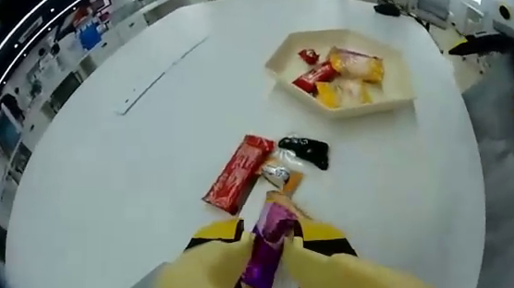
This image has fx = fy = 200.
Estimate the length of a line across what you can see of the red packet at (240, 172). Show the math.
Real span ≈ 3.1 cm
Endpoints: (227, 163), (255, 182)
Span in the image = √((255 - 227)² + (182 - 163)²) = 34 px
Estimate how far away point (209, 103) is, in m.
0.263
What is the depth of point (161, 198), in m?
0.181
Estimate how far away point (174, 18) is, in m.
0.706
